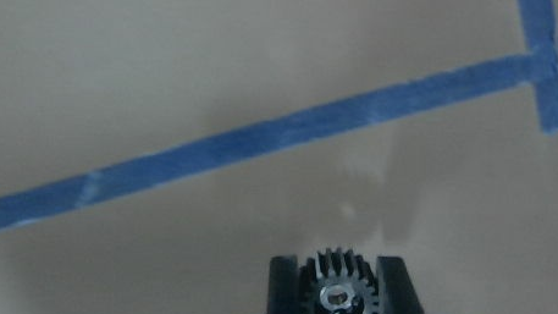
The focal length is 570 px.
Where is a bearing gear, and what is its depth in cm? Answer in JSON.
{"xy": [340, 297], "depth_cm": 13.9}
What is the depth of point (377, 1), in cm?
15.9
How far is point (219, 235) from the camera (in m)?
0.174
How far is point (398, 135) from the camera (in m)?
0.168
